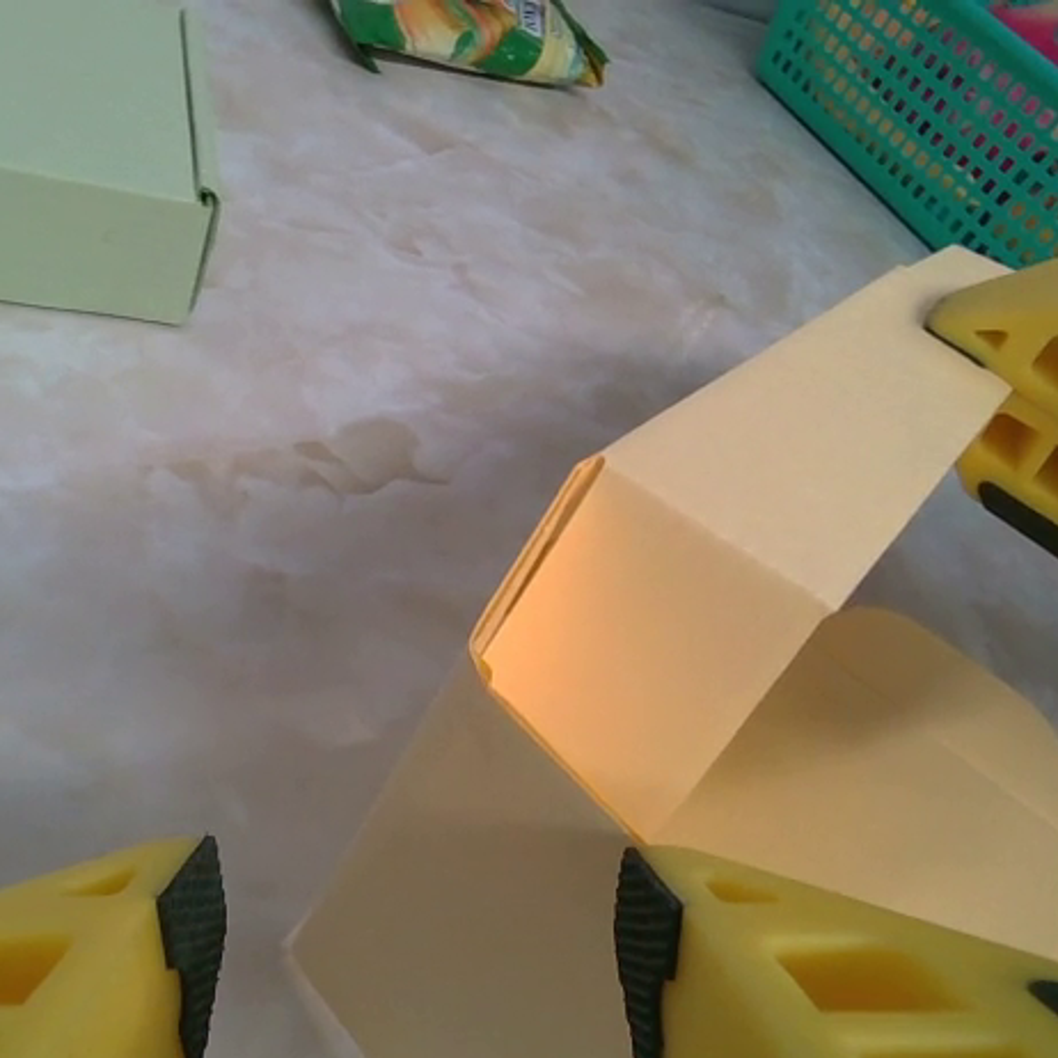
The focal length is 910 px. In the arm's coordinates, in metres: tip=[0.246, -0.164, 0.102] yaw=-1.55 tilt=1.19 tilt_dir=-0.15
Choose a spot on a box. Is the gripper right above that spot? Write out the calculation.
Box: pixel (731, 573)
Where the gripper would land: (221, 1054)
Error right in the image ≈ 0.037 m
Error up in the image ≈ 0.041 m
Image right, in the arm's axes = (cos(yaw), sin(yaw)) = (cos(-1.55), sin(-1.55)) = (0.021, -1.000)
Image up, in the arm's axes = (-sin(yaw), cos(yaw)) = (1.000, 0.021)
Move = error right × image right + error up × image up = 0.037 × (0.021, -1.000) + 0.041 × (1.000, 0.021) = (0.042, -0.036) m
New position = tip + move = (0.246, -0.164) + (0.042, -0.036) = (0.288, -0.200) m
Distance to move = √(0.042² + (-0.036)²) = 0.055 m
Lined up (within 0.02 m)? 0.055 ≥ 0.02, so no
